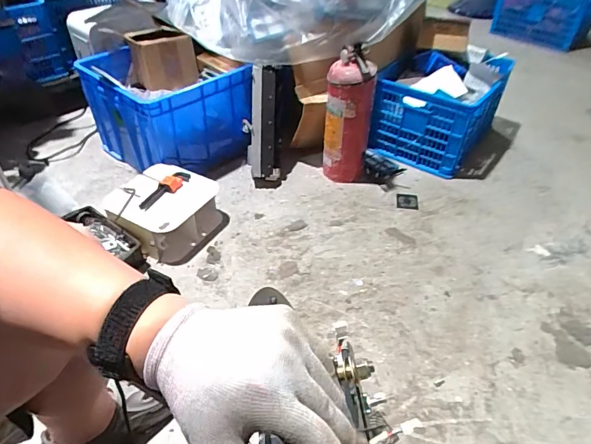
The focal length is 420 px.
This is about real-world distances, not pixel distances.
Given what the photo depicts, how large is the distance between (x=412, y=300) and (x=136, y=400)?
0.636 meters

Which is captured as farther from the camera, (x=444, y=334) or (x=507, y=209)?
(x=507, y=209)

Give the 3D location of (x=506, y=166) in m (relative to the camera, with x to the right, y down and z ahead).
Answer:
(0.734, -0.193, 1.455)

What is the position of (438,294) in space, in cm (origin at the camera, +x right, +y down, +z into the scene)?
(34.9, 17.7, 102.2)

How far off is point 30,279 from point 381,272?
89.7 centimetres

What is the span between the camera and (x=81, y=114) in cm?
157.4

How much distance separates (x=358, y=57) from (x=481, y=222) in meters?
0.593

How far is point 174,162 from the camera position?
49.64 inches

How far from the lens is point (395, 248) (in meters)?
1.153

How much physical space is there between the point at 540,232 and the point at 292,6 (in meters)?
0.957

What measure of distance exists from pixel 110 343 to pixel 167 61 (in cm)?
112.0

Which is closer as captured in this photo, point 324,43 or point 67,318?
point 67,318

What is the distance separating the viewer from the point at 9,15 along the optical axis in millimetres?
1419

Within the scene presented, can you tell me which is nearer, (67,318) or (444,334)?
(67,318)

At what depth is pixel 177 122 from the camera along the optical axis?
1280 millimetres

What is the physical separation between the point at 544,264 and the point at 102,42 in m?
1.519

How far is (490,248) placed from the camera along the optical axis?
3.716 feet

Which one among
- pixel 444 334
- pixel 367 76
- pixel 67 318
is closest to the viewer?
pixel 67 318

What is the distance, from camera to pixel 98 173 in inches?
54.62

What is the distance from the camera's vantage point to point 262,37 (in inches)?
48.13

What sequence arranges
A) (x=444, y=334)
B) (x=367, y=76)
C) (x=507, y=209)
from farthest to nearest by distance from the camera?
(x=507, y=209) > (x=367, y=76) > (x=444, y=334)

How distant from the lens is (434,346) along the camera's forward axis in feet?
2.994

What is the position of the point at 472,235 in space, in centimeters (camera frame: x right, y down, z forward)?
(50.0, 3.8, 117.7)
